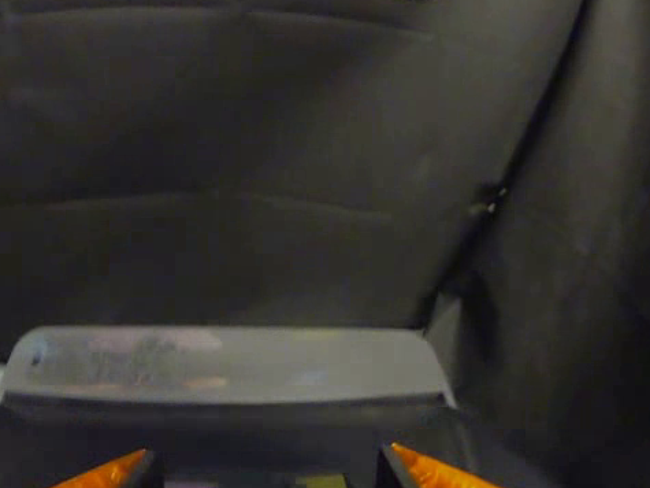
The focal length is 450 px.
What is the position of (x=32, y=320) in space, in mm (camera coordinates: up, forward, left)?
(-137, 624, 486)

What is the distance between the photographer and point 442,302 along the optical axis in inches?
34.62

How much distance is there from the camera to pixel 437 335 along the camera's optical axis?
35.76 inches

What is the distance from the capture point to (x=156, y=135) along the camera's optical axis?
0.495 metres

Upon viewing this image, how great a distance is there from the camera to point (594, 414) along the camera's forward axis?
65.6 centimetres

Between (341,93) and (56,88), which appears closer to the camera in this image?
(56,88)

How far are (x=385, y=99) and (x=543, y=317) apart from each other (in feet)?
1.725

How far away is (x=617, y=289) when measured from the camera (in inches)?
24.51

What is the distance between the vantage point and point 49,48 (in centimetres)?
37.6

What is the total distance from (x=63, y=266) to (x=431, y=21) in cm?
63.2

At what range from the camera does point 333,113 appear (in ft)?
1.773

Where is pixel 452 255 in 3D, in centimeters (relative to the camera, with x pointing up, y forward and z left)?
(-2.1, 79.8, -23.3)

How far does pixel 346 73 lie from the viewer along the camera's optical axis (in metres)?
0.505

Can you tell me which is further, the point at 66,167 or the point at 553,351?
the point at 553,351

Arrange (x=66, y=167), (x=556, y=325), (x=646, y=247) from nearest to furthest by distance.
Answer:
(x=66, y=167) → (x=646, y=247) → (x=556, y=325)

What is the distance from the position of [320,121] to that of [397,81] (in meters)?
0.115

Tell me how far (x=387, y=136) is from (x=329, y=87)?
4.64 inches

